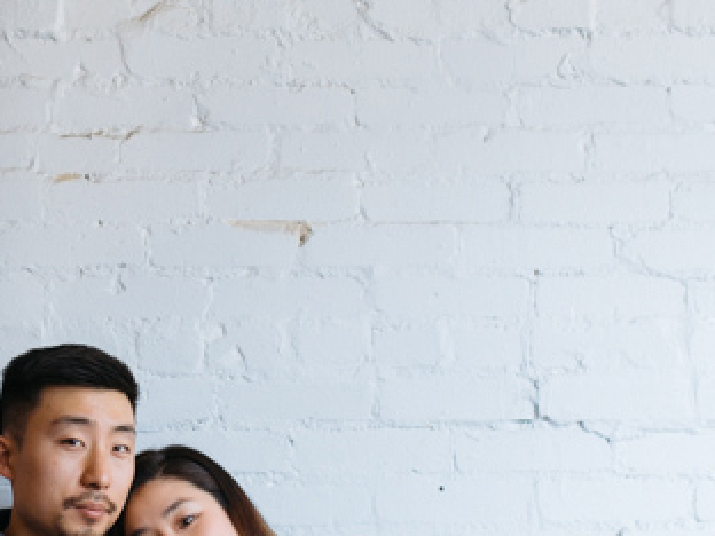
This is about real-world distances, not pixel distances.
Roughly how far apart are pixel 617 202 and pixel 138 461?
787mm

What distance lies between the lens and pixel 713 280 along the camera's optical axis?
206cm

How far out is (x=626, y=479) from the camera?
78.3 inches

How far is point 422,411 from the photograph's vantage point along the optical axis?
195cm

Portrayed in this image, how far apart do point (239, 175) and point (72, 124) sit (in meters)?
0.25

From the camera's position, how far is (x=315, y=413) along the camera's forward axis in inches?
75.4

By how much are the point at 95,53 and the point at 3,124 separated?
17cm

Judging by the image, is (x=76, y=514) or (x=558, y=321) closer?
(x=76, y=514)

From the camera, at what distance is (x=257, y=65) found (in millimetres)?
1967

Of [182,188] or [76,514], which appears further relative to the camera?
[182,188]

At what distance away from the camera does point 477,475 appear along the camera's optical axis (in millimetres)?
1950

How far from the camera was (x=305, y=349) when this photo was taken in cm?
192

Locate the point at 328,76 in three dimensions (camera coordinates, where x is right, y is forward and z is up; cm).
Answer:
(-4, 198, 27)

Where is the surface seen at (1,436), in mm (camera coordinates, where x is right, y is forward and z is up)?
(-453, 1703, -215)

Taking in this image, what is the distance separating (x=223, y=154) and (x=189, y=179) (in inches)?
2.4

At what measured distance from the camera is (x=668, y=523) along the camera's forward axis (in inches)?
78.3

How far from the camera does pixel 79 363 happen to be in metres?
1.68

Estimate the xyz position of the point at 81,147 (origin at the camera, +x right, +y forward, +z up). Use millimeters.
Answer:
(-387, 1901, 170)

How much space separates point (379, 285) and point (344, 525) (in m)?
0.34

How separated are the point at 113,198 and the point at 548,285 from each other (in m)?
0.63
